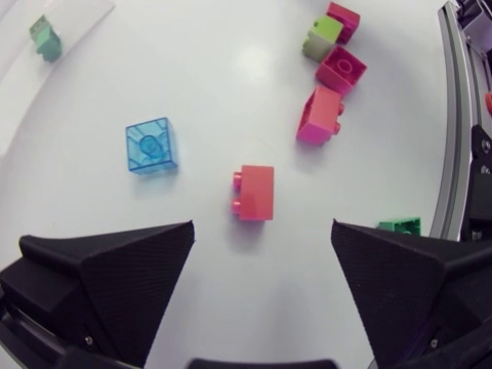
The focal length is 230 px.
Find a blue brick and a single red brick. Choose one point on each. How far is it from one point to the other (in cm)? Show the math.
Blue brick: at (152, 147), depth: about 14.2 cm
Single red brick: at (254, 193), depth: about 13.4 cm
Offset across the image: about 7.4 cm
Depth offset = 14.2 - 13.4 = 0.8 cm
Straight-line distance = sqrt(offset across the image^2 + depth offset^2) = sqrt(7.4^2 + 0.8^2) = 7.4 cm
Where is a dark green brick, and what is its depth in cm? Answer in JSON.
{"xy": [401, 226], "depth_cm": 16.0}
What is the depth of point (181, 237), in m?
0.095
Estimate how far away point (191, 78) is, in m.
0.175
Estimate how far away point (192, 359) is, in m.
0.133
